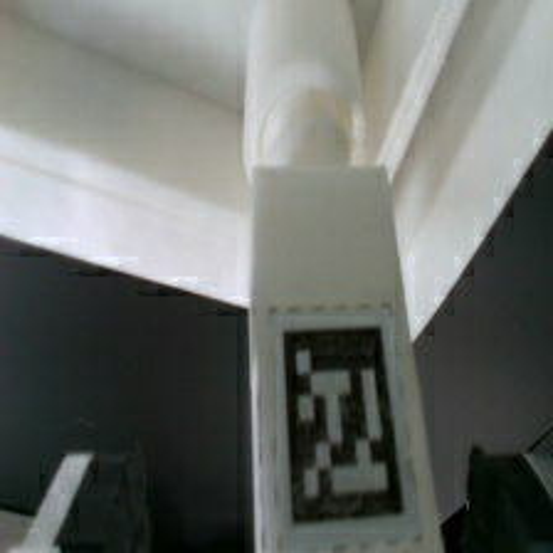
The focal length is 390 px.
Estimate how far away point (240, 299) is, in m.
0.14
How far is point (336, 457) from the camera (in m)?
0.07
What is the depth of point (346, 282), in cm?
8.1
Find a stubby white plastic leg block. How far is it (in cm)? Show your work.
Pixel: (341, 455)
Opposite edges: (254, 362), (412, 358)
Apparent size = √((412 - 254)² + (362 - 358)²) = 158 px
Real size ≈ 3.1 cm
Distance from the camera = focal length × real size / apparent size = 390 × 3.1 / 158 = 7.7 cm
